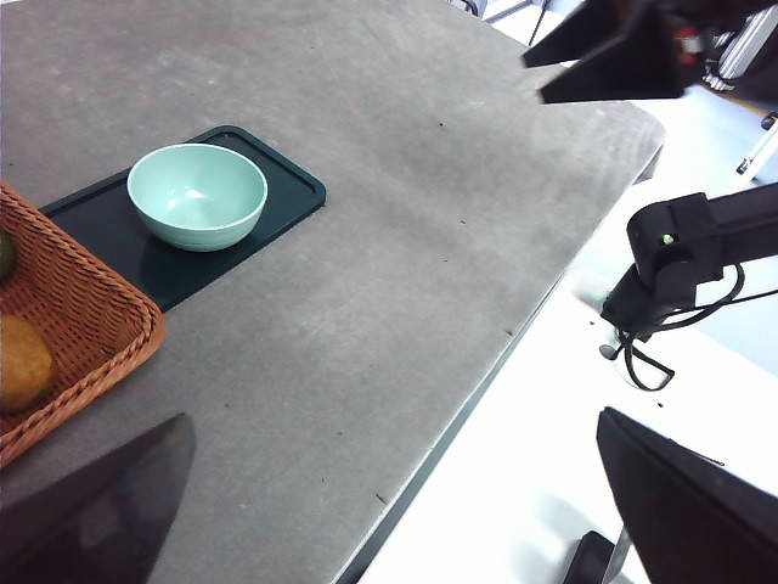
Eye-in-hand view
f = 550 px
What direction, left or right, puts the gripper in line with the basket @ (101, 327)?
left
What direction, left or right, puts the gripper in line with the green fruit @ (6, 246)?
left
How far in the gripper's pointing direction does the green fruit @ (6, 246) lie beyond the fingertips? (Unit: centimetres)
approx. 31.4cm
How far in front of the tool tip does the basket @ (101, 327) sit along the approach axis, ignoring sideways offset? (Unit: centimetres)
approx. 28.8cm
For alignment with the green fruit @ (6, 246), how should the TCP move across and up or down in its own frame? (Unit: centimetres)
left 30.8cm / down 4.7cm
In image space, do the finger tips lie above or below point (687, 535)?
above
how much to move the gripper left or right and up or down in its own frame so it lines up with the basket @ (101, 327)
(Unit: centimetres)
left 23.1cm / down 10.5cm
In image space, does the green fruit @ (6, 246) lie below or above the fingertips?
above
